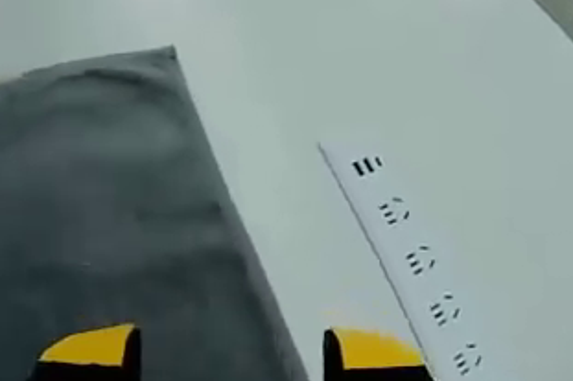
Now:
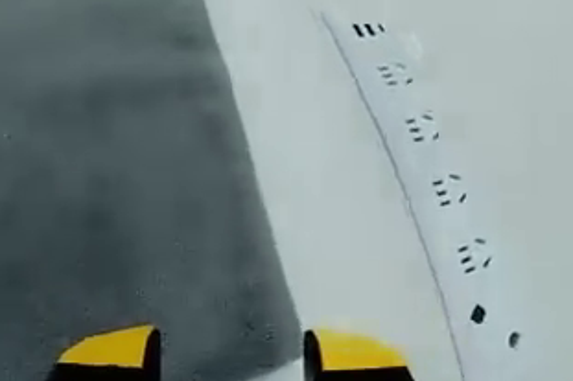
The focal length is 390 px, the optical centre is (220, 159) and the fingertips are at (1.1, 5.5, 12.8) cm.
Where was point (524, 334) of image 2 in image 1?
out of view
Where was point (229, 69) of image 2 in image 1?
[246, 227]
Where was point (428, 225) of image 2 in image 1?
[428, 342]
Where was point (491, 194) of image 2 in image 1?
[478, 302]
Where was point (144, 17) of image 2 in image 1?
[152, 172]
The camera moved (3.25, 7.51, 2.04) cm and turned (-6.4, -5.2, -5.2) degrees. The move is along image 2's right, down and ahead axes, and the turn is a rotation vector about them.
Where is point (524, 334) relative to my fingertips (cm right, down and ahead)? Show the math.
Match in image 1: out of view, so can't triangulate
Estimated depth ≈ 15.8 cm
Right of the camera ≈ 17.7 cm
Down from the camera ≈ 10.2 cm
Offset = (right, down, depth) - fingertips = (17.7, 10.2, 15.8) - (1.1, 5.5, 12.8) = (16.6, 4.7, 3.0) cm
Would the fingertips close on that exact spot? no
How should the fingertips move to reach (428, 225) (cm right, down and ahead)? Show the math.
Match in image 1: (428, 342)
Lens distortion: too large to triangulate
Estimated depth ≈ 18.9 cm
Right of the camera ≈ 11.3 cm
Down from the camera ≈ 3.6 cm
Offset = (right, down, depth) - fingertips = (11.3, 3.6, 18.9) - (1.1, 5.5, 12.8) = (10.2, -1.9, 6.1) cm
Would the fingertips close on that exact spot? no
